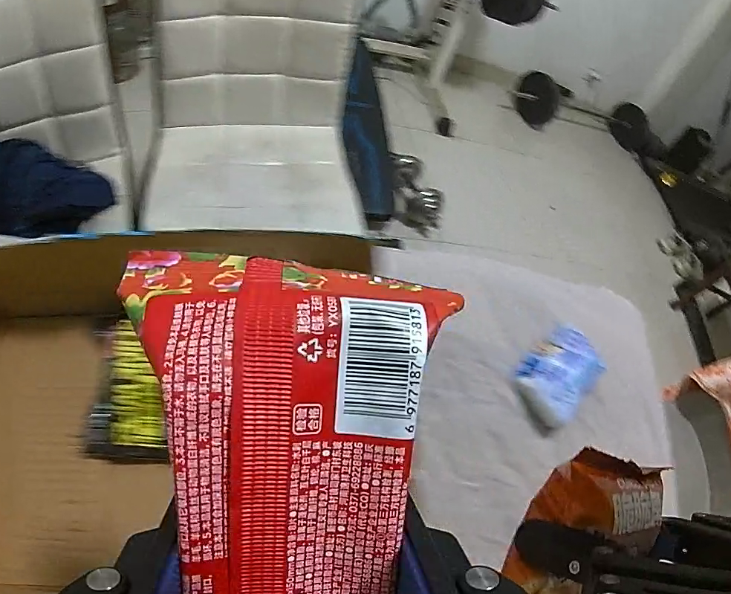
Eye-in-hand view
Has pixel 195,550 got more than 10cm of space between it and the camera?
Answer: no
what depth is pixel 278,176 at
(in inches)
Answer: around 34.9in
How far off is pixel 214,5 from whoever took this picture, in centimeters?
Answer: around 69.6cm
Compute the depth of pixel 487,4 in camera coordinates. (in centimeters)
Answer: around 147.6cm
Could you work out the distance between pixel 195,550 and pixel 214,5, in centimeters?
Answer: around 89.9cm
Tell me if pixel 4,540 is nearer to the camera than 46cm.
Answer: yes
